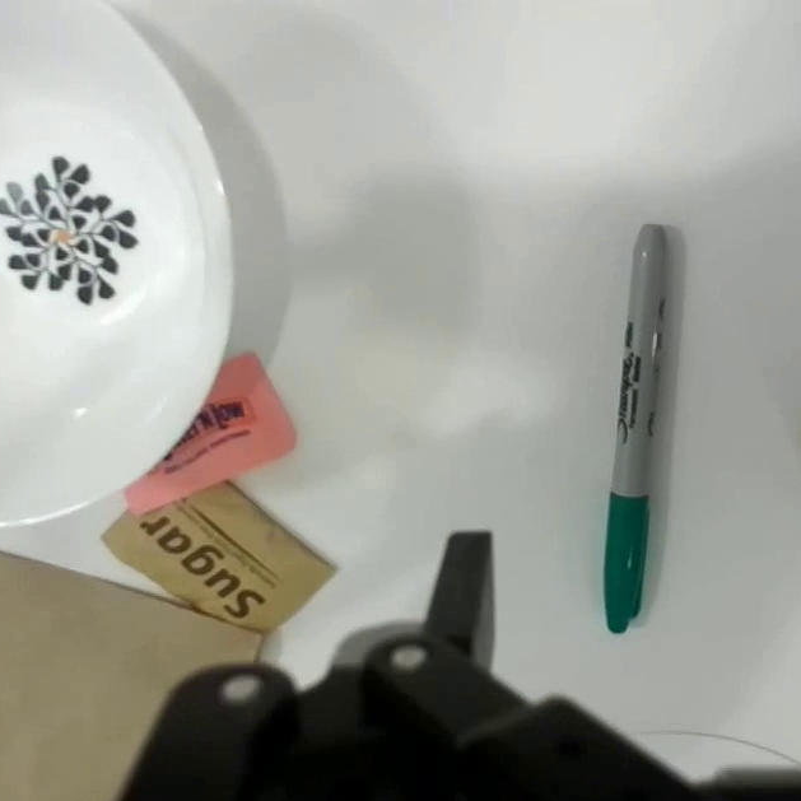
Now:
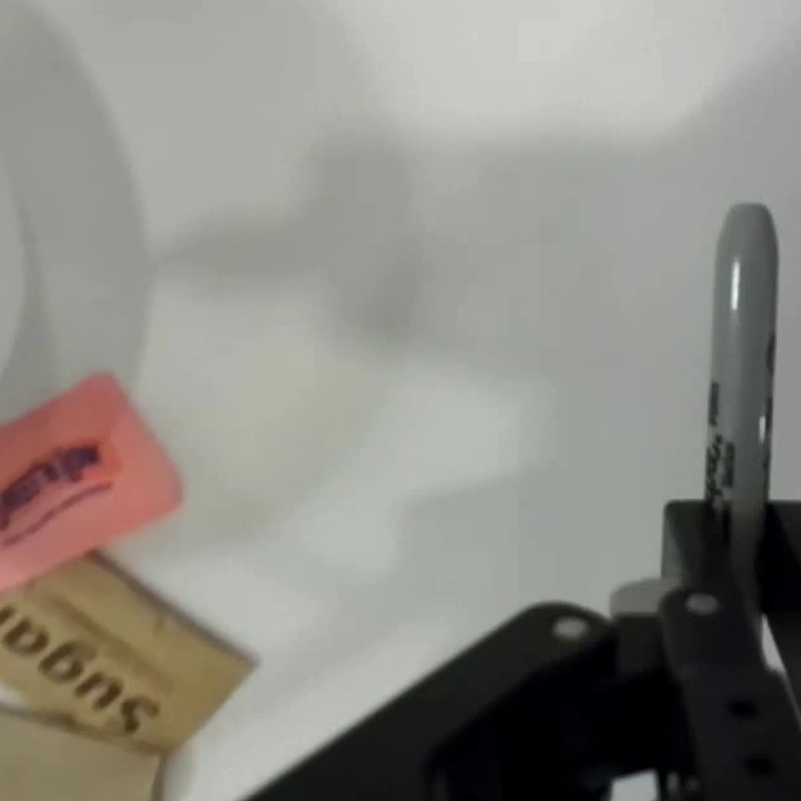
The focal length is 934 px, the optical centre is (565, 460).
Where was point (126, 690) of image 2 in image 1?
[242, 584]
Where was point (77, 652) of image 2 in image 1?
[210, 554]
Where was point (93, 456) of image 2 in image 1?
[237, 411]
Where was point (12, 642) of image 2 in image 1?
[163, 544]
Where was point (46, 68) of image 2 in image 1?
[234, 144]
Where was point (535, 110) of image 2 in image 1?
[562, 190]
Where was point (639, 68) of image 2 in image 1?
[633, 167]
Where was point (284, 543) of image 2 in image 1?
[365, 480]
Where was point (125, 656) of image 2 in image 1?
[244, 558]
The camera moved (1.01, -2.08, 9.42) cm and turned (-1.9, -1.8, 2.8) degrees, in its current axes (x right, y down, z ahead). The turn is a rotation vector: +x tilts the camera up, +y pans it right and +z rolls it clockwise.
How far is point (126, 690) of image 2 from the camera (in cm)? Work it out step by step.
In image 1: (242, 584)
Lens distortion: small
Without the rotation = (242, 584) rotated by (1.9, 1.8, -2.8) degrees = (281, 566)
Parallax in x = 281 - 126 = 155 px
Pixels from centre = 281 - 565 = -284 px
Depth = (focal length × move right - pixels from centre × move ahead) / parallax = (934 × 1.01 - (-284) × 9.42) / 155 = (943.34 - (-2675.28)) / 155 = 3618.62 / 155 = 23.3 cm
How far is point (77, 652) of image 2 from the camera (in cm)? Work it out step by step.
In image 1: (210, 554)
Lens distortion: small
Without the rotation = (210, 554) rotated by (1.9, 1.8, -2.8) degrees = (248, 538)
Parallax in x = 248 - 77 = 171 px
Pixels from centre = 248 - 565 = -317 px
Depth = (focal length × move right - pixels from centre × move ahead) / parallax = (934 × 1.01 - (-317) × 9.42) / 171 = (943.34 - (-2986.14)) / 171 = 3929.48 / 171 = 23.0 cm
